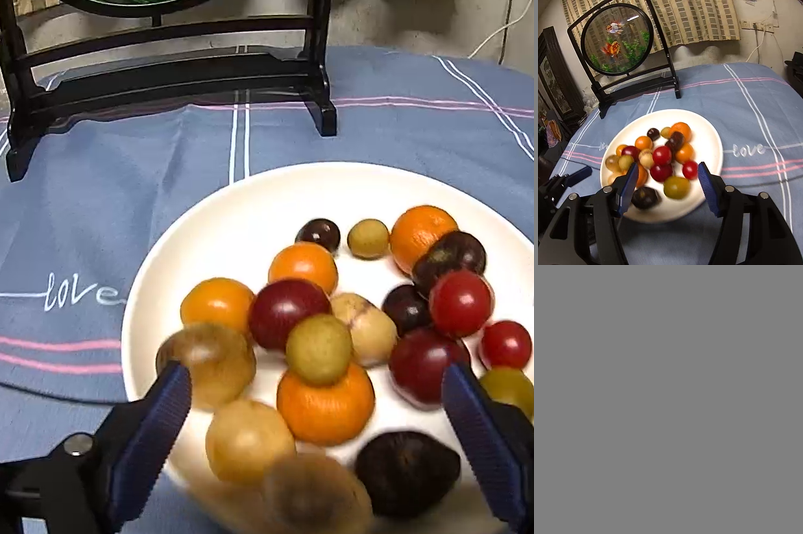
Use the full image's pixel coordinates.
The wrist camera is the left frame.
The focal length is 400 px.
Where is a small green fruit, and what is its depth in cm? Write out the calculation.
Location: (319, 349)
Opposite edges: (298, 377), (343, 323)
Size in the image = √((343 − 298)² + (377 − 323)²) = 70 px
Actual size ≈ 2.8 cm
Distance from the camera = focal length × actual size / size in the image = 400 × 2.8 / 70 = 16.0 cm
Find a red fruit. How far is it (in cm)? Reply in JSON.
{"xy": [461, 301], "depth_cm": 16.3}
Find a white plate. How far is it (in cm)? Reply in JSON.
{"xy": [218, 224], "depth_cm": 25.0}
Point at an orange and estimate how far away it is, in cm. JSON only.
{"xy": [326, 402], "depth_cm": 15.8}
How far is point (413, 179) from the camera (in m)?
0.282
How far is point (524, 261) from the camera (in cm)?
24.0
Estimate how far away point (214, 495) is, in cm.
13.5
